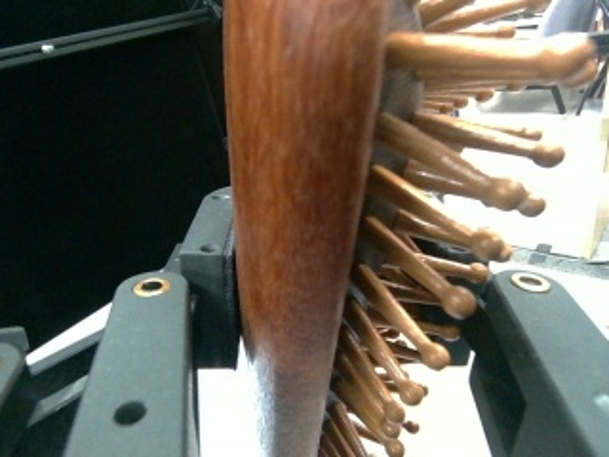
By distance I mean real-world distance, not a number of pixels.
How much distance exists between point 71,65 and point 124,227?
46.4 centimetres

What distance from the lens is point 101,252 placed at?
3.922 ft

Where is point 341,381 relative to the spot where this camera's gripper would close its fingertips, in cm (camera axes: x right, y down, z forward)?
(0.4, 2.7, -2.2)

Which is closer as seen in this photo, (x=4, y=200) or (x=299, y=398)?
(x=299, y=398)

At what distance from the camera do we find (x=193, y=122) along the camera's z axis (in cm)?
132.6

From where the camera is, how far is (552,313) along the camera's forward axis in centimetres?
7.0

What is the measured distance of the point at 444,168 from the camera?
62 mm

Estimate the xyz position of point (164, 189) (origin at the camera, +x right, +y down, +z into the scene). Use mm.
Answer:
(-446, -124, 1298)

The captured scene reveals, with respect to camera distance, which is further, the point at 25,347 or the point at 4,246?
the point at 4,246

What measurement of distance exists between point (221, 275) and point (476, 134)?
0.167 ft

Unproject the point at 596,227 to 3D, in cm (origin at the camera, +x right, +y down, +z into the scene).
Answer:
(99.9, -0.3, 145.0)

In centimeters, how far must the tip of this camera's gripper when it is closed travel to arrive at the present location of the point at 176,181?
129.0

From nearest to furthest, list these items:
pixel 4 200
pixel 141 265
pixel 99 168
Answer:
pixel 4 200, pixel 99 168, pixel 141 265

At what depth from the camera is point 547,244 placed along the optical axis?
5.163 feet

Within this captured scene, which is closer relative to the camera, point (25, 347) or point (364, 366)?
point (364, 366)

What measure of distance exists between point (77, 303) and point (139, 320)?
130.0cm

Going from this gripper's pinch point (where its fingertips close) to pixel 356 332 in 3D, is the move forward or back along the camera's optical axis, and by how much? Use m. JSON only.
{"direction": "back", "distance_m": 0.029}

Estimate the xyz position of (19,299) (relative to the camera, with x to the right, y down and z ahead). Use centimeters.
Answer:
(-76.9, 19.3, 107.8)

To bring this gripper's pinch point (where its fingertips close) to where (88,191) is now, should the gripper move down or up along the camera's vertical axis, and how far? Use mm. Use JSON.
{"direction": "up", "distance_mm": 111}

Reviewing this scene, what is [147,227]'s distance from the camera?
1280 millimetres

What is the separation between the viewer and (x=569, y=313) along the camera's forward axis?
7.1 centimetres

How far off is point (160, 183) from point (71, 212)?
274mm

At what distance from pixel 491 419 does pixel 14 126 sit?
1210mm

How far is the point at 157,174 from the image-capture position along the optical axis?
1.27m

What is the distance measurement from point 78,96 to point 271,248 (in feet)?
4.00

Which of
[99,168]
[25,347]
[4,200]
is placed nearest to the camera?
[25,347]

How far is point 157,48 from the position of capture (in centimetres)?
118.5
